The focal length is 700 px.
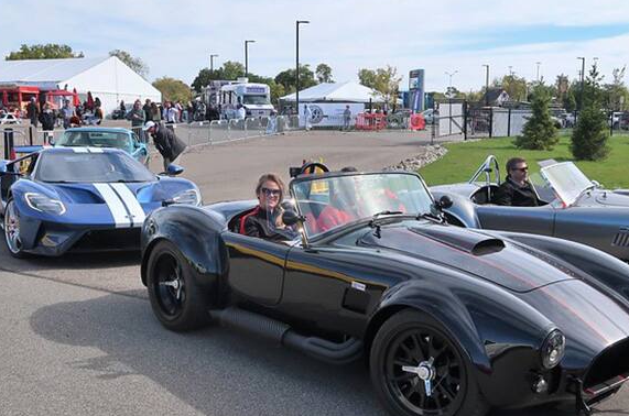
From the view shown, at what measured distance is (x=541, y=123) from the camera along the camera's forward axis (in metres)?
25.3

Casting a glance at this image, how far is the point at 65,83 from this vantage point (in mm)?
51131

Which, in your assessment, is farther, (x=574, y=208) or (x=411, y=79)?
(x=411, y=79)

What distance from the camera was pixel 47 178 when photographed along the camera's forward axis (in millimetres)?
8724

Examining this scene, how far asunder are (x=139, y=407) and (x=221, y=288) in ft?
4.07

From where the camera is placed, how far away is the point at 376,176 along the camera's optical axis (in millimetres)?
5026

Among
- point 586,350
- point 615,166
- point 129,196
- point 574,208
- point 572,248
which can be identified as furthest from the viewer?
point 615,166

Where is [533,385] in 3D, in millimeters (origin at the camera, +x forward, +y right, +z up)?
(3311, 1052, -854)

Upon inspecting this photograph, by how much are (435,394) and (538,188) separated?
432 cm

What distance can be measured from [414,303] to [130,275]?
4642 millimetres

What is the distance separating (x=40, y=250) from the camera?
791cm

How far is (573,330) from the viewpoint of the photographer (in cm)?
349

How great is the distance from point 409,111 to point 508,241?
146ft

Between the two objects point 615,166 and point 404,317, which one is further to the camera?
point 615,166

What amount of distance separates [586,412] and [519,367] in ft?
1.43

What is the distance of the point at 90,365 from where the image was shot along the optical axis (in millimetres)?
4850

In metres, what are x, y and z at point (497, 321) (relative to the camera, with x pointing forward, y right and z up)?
(3.41, 0.90, -0.56)

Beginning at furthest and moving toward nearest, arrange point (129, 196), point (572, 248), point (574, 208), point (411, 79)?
point (411, 79) > point (129, 196) > point (574, 208) > point (572, 248)

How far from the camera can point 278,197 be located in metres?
5.24

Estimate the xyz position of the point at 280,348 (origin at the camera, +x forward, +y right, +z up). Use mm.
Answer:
(5023, -242, -1002)

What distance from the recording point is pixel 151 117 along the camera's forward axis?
1132 inches

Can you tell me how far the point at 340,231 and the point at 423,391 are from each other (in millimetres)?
1267

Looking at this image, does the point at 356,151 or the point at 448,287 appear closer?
the point at 448,287
